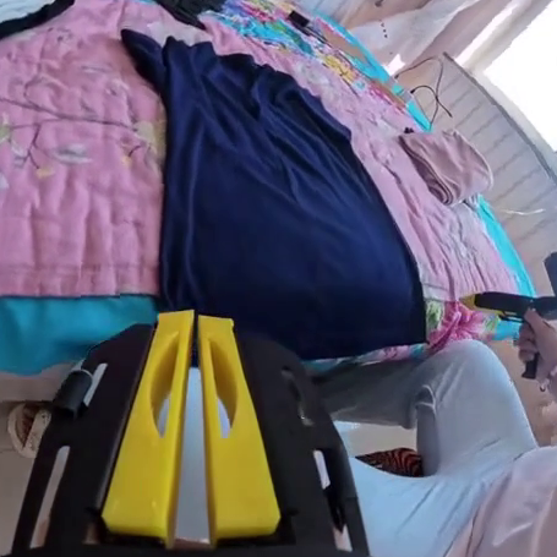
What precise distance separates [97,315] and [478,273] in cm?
88.8

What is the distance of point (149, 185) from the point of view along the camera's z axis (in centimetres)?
37.0

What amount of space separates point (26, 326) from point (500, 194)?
86.92 inches

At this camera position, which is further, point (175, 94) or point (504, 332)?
point (504, 332)

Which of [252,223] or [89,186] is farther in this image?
[252,223]

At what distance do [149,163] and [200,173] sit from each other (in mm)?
65

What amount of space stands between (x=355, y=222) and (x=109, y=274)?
407mm

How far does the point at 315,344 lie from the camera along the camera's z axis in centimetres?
47.6

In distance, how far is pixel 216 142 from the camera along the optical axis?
1.538 feet

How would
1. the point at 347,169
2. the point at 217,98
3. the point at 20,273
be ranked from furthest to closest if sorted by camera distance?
1. the point at 347,169
2. the point at 217,98
3. the point at 20,273

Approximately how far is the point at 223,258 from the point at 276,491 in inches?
13.06

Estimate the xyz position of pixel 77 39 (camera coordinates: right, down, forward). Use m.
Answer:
(-0.319, -0.428, 0.450)

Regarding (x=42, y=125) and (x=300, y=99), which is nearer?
(x=42, y=125)

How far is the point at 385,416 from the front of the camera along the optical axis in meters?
0.756

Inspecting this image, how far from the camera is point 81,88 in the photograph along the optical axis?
14.97 inches

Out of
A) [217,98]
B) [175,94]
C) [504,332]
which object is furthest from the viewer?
[504,332]

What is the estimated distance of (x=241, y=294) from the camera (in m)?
0.386

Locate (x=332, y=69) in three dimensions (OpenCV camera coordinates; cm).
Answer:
(22.0, -74.2, 112.2)

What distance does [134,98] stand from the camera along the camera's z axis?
0.428 metres

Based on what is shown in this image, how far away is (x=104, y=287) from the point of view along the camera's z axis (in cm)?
29.4

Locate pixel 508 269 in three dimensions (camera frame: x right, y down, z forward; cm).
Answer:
(79.7, -4.5, 106.8)

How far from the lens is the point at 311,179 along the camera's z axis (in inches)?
22.55

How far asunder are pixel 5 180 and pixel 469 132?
234.7cm
